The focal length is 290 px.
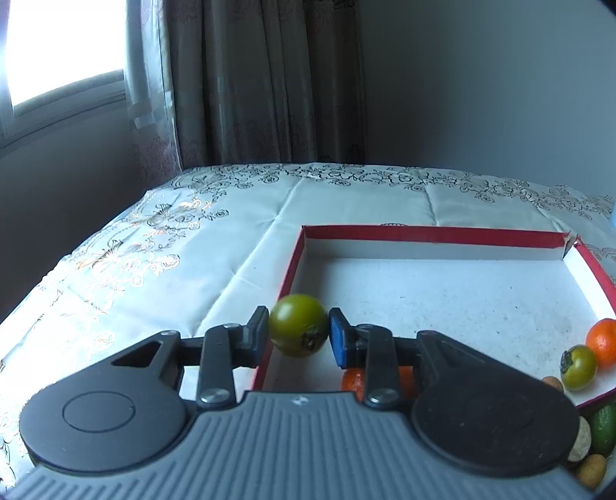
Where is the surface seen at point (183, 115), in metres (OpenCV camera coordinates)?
(-0.267, -0.295, 0.575)

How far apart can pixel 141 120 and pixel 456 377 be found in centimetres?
76.7

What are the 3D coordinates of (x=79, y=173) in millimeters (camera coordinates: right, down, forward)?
(-574, -183, 567)

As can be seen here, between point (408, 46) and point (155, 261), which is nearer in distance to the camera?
point (155, 261)

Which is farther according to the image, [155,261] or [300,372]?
[155,261]

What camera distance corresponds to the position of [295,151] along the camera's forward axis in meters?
0.890

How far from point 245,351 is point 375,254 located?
0.202 meters

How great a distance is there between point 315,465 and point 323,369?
0.478 ft

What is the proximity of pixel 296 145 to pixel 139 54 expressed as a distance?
557mm

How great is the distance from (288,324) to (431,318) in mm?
138

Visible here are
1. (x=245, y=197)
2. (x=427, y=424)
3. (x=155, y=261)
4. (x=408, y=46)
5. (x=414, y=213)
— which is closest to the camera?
(x=427, y=424)

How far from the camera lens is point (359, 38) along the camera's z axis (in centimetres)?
97.8

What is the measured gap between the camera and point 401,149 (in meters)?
1.132

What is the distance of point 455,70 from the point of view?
32.26 inches

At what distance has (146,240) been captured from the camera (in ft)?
1.131

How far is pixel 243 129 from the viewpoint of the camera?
0.701 meters

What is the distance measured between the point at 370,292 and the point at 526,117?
3.421ft

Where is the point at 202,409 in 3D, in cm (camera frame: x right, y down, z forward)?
(-2.3, 3.9, 5.7)

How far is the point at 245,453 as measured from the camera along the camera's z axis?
0.141 feet

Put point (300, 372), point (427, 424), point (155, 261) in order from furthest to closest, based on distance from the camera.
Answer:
1. point (155, 261)
2. point (300, 372)
3. point (427, 424)

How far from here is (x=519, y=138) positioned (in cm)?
78.3

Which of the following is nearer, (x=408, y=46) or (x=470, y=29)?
(x=470, y=29)

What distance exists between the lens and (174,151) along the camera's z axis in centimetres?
60.0
